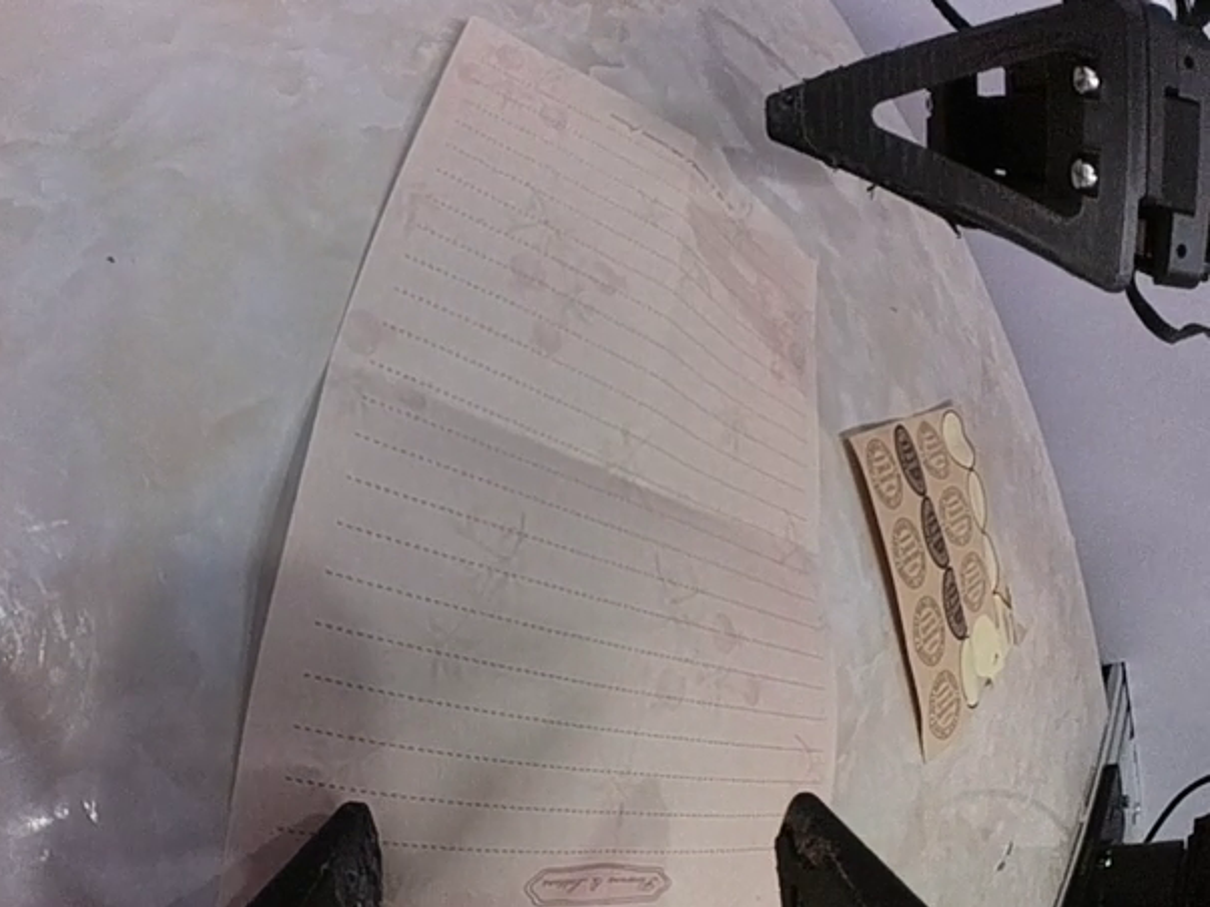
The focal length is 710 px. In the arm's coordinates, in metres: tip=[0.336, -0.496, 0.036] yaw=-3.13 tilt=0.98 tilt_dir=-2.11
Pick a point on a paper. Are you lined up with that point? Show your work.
Paper: pixel (542, 647)
Spot straight below the gripper: (488, 815)
Gap right in the picture ≈ 0.011 m
Gap up in the picture ≈ 0.030 m
Picture right, in the arm's axes = (cos(yaw), sin(yaw)) = (cos(-3.13), sin(-3.13)) = (-1.000, -0.012)
Picture up, in the arm's axes = (-sin(yaw), cos(yaw)) = (0.012, -1.000)
Move = gap right · picture right + gap up · picture up = 0.011 · (-1.000, -0.012) + 0.030 · (0.012, -1.000) = (-0.011, -0.030) m
New position = tip + move = (0.336, -0.496) + (-0.011, -0.030) = (0.325, -0.526) m
Length of the move = √((-0.011)² + (-0.030)²) = 0.032 m
Lined up (within 0.02 m)? 0.032 ≥ 0.02, so no
